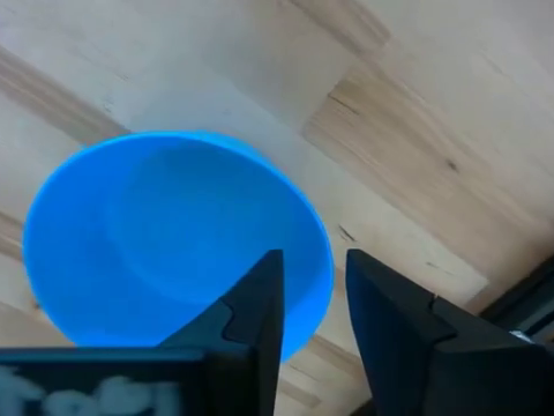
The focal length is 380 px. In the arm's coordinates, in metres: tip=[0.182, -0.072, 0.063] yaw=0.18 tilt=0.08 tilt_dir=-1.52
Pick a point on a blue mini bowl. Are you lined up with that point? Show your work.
Blue mini bowl: pixel (163, 209)
Going straight down, the gripper lands at: (312, 176)
Gap right in the picture ≈ -0.072 m
Gap up in the picture ≈ -0.016 m
Picture right, in the arm's axes = (cos(yaw), sin(yaw)) = (cos(0.18), sin(0.18)) = (0.984, 0.179)
Picture up, in the arm's axes = (-sin(yaw), cos(yaw)) = (-0.179, 0.984)
Move = gap right * picture right + gap up * picture up = -0.072 * (0.984, 0.179) + (-0.016) * (-0.179, 0.984) = (-0.068, -0.029) m
Target = tip + move = (0.182, -0.072) + (-0.068, -0.029) = (0.114, -0.101) m
Distance to move = sqrt((-0.068)^2 + (-0.029)^2) = 0.074 m
Lined up (within 0.02 m)? 0.074 >= 0.02, so no
